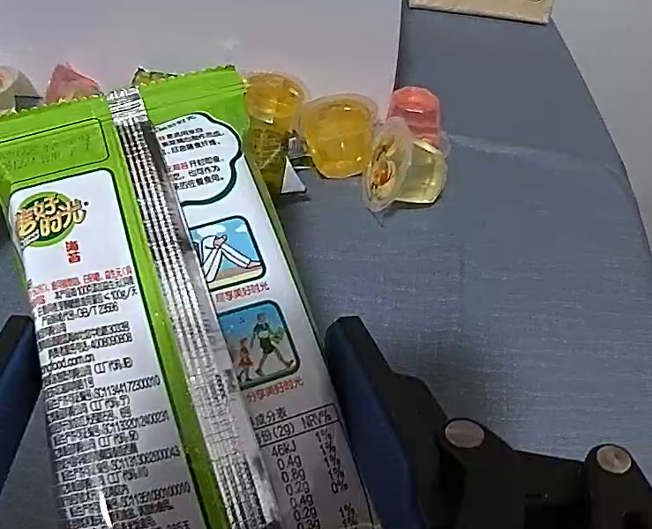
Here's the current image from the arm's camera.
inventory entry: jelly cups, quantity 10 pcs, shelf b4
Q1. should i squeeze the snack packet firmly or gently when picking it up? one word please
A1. gently

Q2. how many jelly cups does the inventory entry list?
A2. it lists 10 pcs.

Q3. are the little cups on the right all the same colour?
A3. no, they come in different colours.

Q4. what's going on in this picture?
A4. a green and white snack packet is between dark gripper jaws, with some small yellow and reddish cups behind it on a grey-blue surface.

Q5. Estimate the camera's range to the green packet @ <163, 328>.
A5. 0.108m

